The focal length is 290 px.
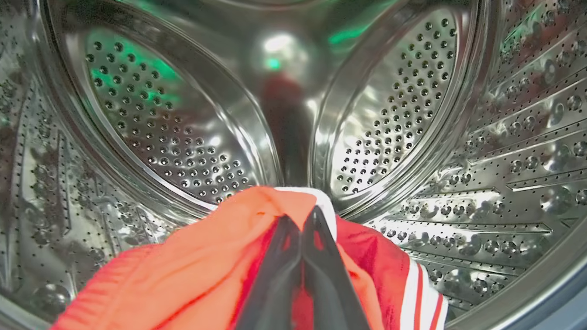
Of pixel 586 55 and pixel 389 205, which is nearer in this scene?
pixel 586 55

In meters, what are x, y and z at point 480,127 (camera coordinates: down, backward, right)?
(-0.047, -0.347, 0.237)

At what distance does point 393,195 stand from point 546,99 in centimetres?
22.3

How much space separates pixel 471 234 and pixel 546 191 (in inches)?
3.46

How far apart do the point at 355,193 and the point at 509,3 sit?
303mm

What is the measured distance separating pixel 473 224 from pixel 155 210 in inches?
15.58

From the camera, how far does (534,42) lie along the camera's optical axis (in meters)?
0.274

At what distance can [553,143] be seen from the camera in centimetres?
26.0

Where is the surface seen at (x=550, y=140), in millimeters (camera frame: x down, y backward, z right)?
(-24, -263, 255)

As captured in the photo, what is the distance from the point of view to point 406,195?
41.9 centimetres

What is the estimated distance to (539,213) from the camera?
259mm

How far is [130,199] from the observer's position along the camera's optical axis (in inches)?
14.29

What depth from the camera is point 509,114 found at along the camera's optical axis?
1.012ft

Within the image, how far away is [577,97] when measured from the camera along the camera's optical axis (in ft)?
0.777

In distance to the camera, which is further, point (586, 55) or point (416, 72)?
point (416, 72)

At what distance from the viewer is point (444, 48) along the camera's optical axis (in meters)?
0.346

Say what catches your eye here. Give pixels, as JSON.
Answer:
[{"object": "perforated steel drum", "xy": [171, 134]}, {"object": "red jersey", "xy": [171, 297]}]

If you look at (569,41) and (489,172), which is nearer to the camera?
(569,41)
